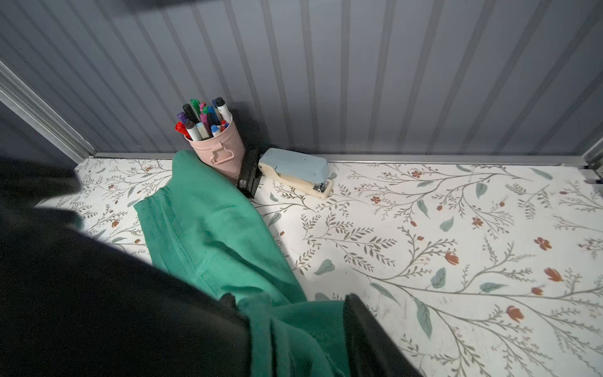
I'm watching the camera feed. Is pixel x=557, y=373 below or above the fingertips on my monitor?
In the photo, pixel x=557, y=373 is below the fingertips.
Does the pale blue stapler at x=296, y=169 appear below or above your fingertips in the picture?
In the picture, the pale blue stapler at x=296, y=169 is above the fingertips.
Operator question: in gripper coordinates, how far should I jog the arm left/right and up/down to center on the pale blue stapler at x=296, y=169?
Go 4 millimetres to the right and 56 millimetres down.
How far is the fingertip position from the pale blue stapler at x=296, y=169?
I estimate 289 millimetres.
